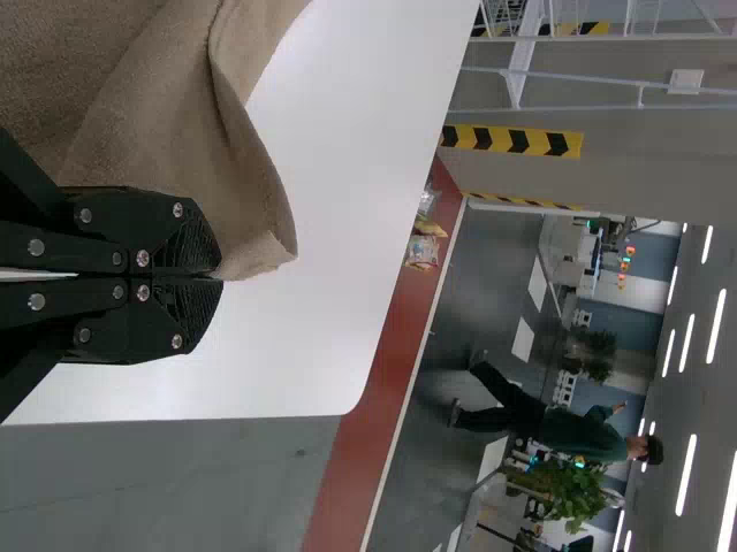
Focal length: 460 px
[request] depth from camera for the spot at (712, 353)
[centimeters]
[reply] Its depth is about 719.2 centimeters.
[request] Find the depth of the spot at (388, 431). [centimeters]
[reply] Maybe 295.2 centimeters.
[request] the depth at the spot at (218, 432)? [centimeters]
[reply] The camera is 156.0 centimeters from the spot at (218, 432).
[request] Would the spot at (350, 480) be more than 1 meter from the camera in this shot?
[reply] Yes
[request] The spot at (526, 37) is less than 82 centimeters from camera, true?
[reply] No
